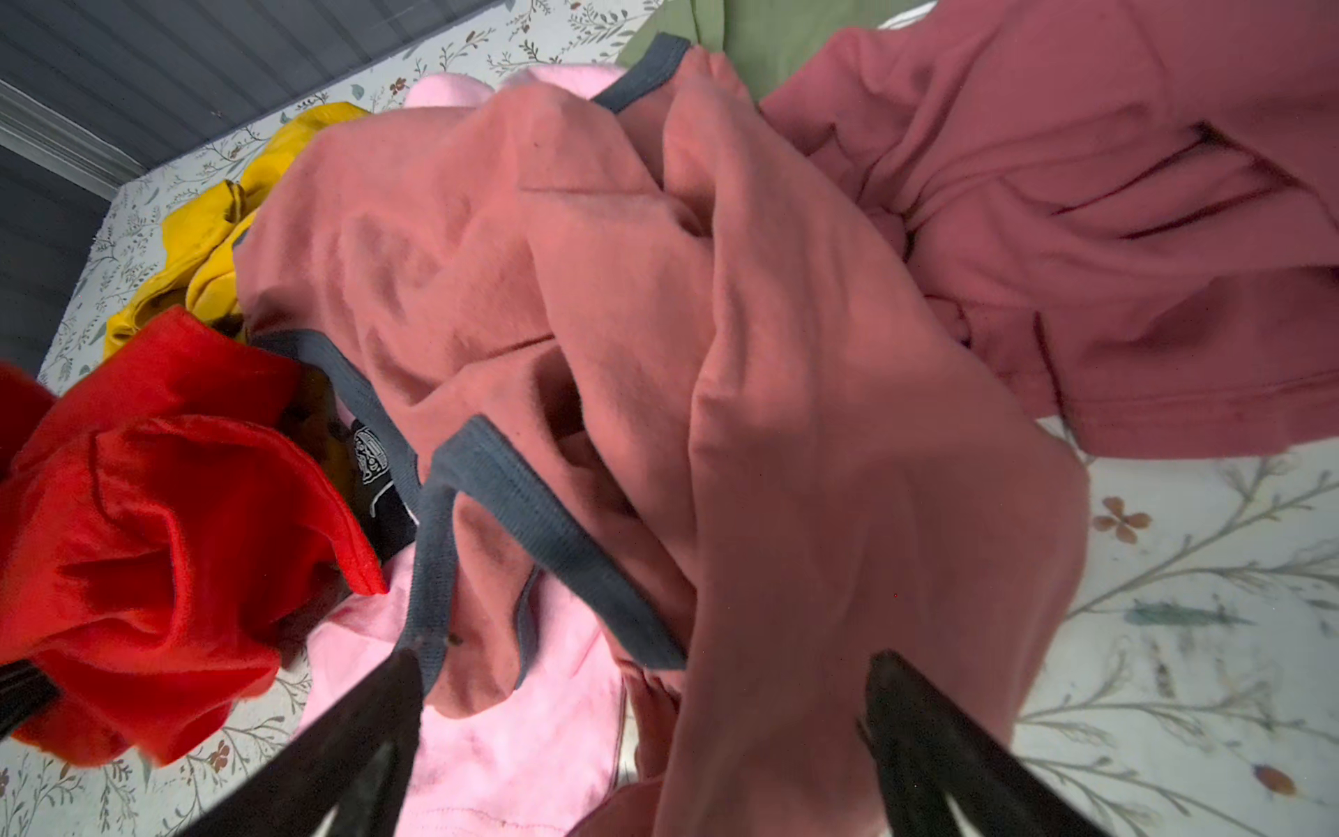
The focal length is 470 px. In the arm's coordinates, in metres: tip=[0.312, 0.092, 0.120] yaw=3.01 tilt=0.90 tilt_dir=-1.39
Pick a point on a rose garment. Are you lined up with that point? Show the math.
Rose garment: at (761, 363)
Going straight down, the gripper lands at: (681, 660)
Error right in the picture ≈ 0.027 m
Error up in the picture ≈ 0.067 m
Picture right, in the arm's axes = (cos(yaw), sin(yaw)) = (cos(3.01), sin(3.01)) = (-0.991, 0.131)
Picture up, in the arm's axes = (-sin(yaw), cos(yaw)) = (-0.131, -0.991)
Move = error right × picture right + error up × picture up = 0.027 × (-0.991, 0.131) + 0.067 × (-0.131, -0.991) = (-0.036, -0.063) m
Goal = tip + move = (0.312, 0.092) + (-0.036, -0.063) = (0.276, 0.029) m
Distance to move = √((-0.036)² + (-0.063)²) = 0.073 m
Lined up (within 0.02 m)? 0.073 ≥ 0.02, so no
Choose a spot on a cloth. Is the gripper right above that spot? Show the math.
Cloth: at (166, 522)
Going straight down, the gripper lands at: (681, 660)
Error right in the picture ≈ -0.184 m
Error up in the picture ≈ 0.039 m
Picture right, in the arm's axes = (cos(yaw), sin(yaw)) = (cos(3.01), sin(3.01)) = (-0.991, 0.131)
Picture up, in the arm's axes = (-sin(yaw), cos(yaw)) = (-0.131, -0.991)
Move = error right × picture right + error up × picture up = -0.184 × (-0.991, 0.131) + 0.039 × (-0.131, -0.991) = (0.177, -0.063) m
Goal = tip + move = (0.312, 0.092) + (0.177, -0.063) = (0.489, 0.029) m
Distance to move = √(0.177² + (-0.063)²) = 0.188 m
Lined up (within 0.02 m)? 0.188 ≥ 0.02, so no
